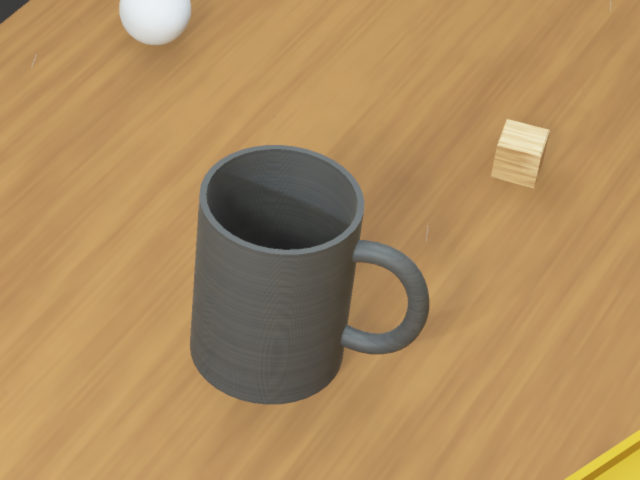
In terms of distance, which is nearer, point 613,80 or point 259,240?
point 259,240

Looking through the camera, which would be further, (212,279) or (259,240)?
(259,240)

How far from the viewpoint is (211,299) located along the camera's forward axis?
84.5cm

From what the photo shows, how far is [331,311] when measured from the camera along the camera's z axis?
84.6 centimetres

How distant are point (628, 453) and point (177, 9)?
359 mm

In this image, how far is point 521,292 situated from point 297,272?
16.8 centimetres

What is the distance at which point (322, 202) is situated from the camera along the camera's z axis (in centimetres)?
87.2

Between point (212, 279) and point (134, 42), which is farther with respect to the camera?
point (134, 42)

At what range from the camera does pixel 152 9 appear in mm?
1035

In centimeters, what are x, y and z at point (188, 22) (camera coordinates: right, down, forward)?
(-7.3, -12.1, 105.5)

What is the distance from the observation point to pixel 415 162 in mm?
1009

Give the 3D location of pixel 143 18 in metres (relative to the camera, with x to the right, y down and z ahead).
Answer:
(-0.096, -0.121, 1.037)

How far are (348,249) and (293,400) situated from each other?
3.42 inches

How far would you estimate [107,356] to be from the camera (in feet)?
2.904

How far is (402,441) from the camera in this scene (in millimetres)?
863

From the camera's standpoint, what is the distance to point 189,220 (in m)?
0.959

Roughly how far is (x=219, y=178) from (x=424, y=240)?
15.2 cm

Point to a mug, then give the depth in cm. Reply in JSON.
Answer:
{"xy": [286, 297], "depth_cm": 82.6}
